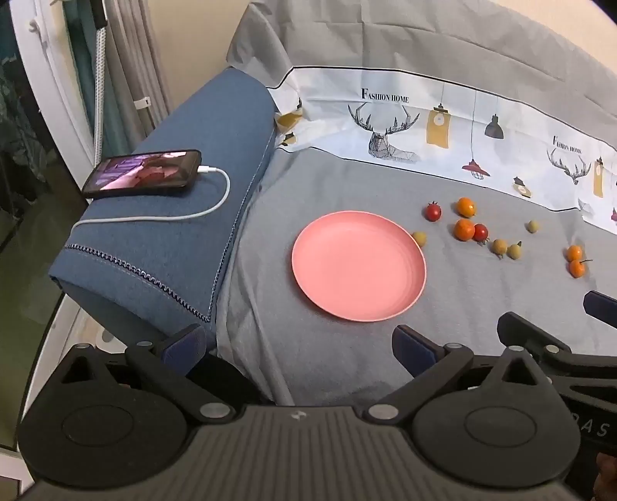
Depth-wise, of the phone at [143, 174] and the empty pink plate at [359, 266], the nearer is the phone.
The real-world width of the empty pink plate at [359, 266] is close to 201 millimetres.
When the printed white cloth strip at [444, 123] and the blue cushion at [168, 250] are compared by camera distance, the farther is the printed white cloth strip.
